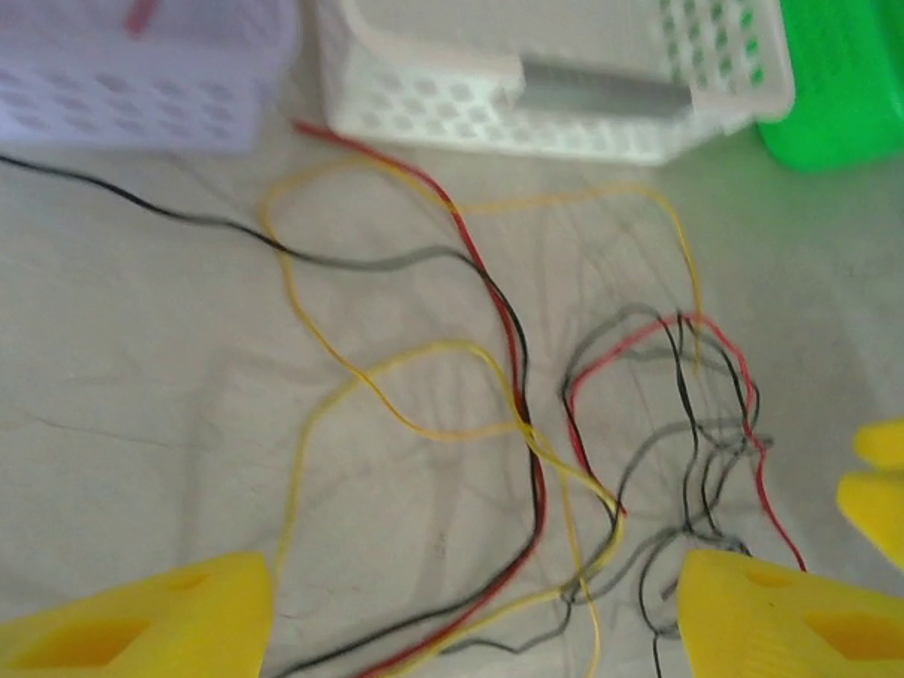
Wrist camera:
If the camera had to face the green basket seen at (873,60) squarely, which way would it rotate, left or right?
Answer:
right
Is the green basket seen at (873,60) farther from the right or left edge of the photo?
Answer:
left
